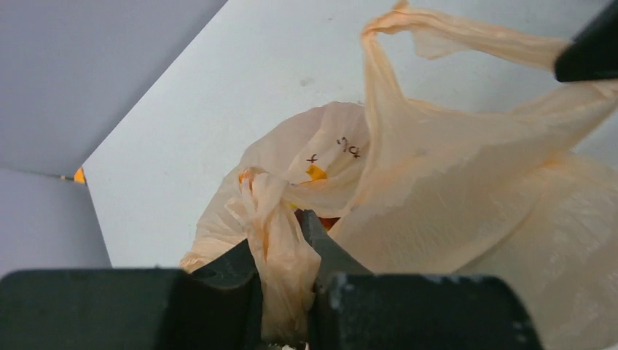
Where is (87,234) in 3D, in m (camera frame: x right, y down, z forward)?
(-0.455, 0.115, 0.647)

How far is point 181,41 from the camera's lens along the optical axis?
60.1cm

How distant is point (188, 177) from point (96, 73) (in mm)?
265

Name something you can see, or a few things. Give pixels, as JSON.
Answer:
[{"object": "bag", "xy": [436, 181]}]

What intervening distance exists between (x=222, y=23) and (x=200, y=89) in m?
0.127

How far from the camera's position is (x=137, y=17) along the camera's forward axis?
531 mm

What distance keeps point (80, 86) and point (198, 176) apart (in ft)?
0.954

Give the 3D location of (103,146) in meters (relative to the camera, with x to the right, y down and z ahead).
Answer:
(-0.430, -0.068, 0.661)

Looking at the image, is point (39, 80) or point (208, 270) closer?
point (208, 270)

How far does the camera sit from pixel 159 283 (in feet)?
0.106

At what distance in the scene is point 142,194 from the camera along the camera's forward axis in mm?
577

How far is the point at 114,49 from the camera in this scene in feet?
1.811

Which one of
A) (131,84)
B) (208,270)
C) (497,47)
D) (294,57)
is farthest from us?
(131,84)

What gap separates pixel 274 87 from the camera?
0.486 m

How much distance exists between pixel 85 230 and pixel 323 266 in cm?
73.9

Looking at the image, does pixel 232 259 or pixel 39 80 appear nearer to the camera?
pixel 232 259

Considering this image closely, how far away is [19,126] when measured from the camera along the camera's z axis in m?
0.567

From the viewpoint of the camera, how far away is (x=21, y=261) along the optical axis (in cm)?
52.0
